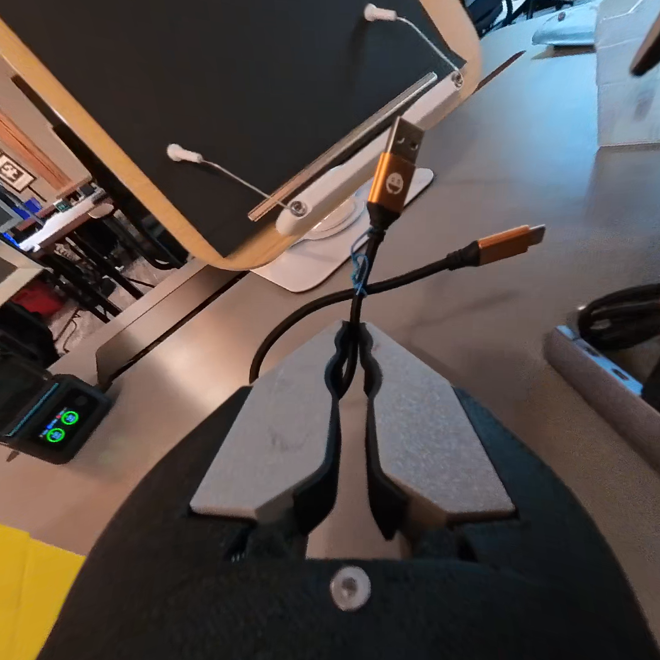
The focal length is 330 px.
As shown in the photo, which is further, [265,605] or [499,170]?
[499,170]

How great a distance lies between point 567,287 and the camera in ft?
0.702

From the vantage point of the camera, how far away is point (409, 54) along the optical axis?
30.7cm

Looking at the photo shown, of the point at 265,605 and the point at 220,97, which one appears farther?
the point at 220,97

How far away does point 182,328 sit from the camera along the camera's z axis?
0.423 m

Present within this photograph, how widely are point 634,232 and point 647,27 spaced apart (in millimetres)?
137

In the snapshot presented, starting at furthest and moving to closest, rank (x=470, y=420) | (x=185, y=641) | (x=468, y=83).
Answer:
(x=468, y=83) → (x=470, y=420) → (x=185, y=641)

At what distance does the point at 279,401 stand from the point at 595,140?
39.2 cm

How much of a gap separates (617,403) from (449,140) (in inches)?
16.62

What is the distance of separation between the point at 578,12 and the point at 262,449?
0.745 metres

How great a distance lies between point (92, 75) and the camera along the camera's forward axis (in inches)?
9.58

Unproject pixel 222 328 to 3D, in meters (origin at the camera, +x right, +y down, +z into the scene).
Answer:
(-0.117, 0.001, 0.380)

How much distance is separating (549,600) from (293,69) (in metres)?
0.340

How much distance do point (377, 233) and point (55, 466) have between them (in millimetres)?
394

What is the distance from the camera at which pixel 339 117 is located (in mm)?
286

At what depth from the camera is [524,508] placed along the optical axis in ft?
0.195

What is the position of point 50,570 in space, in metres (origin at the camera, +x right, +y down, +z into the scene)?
(-0.162, 0.141, 0.197)

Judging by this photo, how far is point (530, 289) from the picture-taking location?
0.227 meters

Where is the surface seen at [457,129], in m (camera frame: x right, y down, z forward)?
(0.174, -0.267, 0.461)

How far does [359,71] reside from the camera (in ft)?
0.962

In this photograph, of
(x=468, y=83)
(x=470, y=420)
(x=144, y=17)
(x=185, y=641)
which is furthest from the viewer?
(x=468, y=83)

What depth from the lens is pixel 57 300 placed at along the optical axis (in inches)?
121.80

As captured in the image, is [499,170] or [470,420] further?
[499,170]
